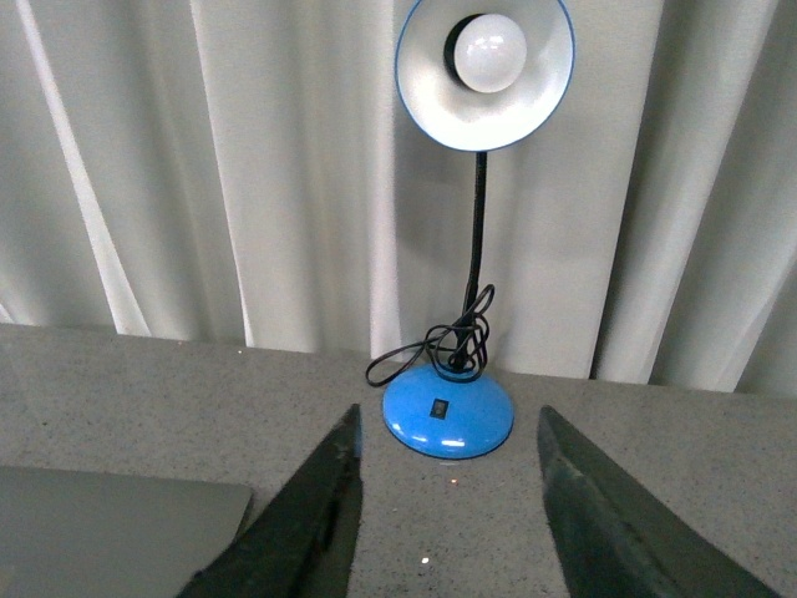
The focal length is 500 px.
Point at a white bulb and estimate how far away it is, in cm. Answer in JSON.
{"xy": [491, 50], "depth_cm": 32.1}
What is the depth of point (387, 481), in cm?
44.6
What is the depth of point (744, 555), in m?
0.40
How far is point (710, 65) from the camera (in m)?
0.41
